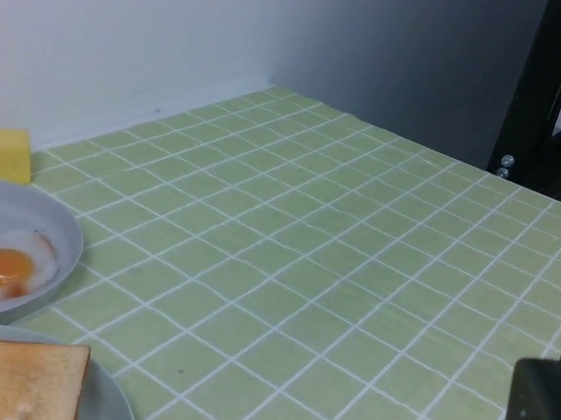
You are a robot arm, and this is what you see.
the surface at [290, 53] to the surface at [196, 166] straight line (mm): 304
distance camera to the surface at [531, 310] (mm): 634
the surface at [290, 53] behind the surface at [483, 212] (depth) (mm): 184
distance the surface at [136, 153] to the surface at [275, 284] (mm): 275
depth of the surface at [185, 235] (mm): 637
the surface at [185, 235] distance from the surface at [483, 212] (mm): 376
